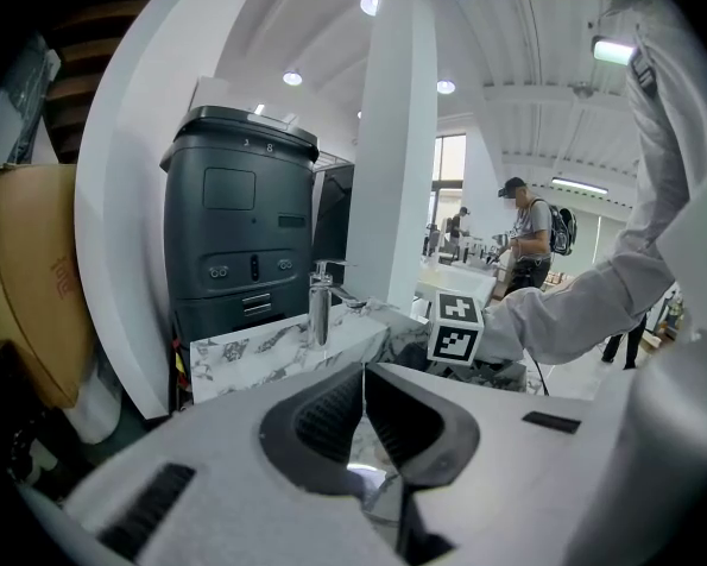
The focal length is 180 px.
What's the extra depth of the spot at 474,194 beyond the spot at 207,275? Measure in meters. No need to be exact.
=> 3.40 meters
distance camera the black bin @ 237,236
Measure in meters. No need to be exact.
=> 0.49 meters
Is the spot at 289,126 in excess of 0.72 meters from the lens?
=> no
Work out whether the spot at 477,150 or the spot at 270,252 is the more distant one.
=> the spot at 477,150
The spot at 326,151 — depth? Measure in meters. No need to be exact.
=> 4.89 meters
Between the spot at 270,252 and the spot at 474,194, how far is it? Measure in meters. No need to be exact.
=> 5.28 meters
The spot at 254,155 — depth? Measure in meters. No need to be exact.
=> 0.45 meters
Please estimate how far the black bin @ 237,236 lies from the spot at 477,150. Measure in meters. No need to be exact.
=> 5.80 meters
